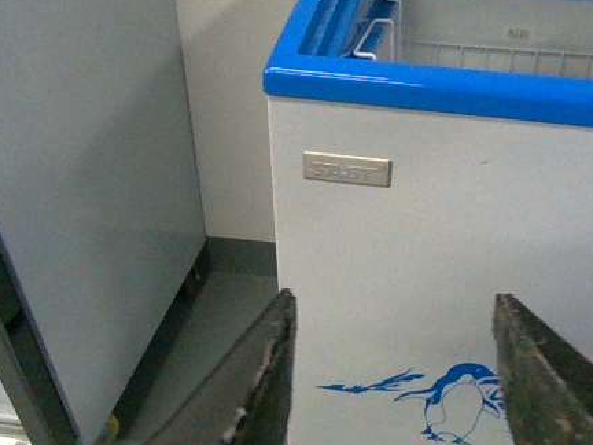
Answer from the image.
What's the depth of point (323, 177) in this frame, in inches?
Roughly 17.5in
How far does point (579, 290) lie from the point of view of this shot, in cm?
Roughly 43.8cm
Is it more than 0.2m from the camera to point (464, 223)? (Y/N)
Y
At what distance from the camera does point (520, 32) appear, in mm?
Roughly 823mm
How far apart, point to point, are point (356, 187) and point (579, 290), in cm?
Roughly 20.5cm
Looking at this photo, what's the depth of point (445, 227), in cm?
Roughly 43.9cm
